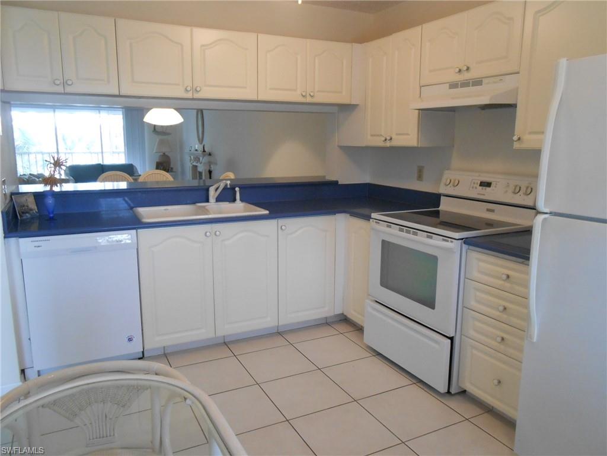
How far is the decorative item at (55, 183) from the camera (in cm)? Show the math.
Edge pixels: (61, 156), (48, 217)
True span ≈ 38.9 cm
Span in pixels = √((61 − 48)² + (217 − 156)²) = 62 px
Focal length ≈ 460 px
Distance = focal length × true span ÷ span in pixels = 460 × 38.9 ÷ 62 = 288.6 cm
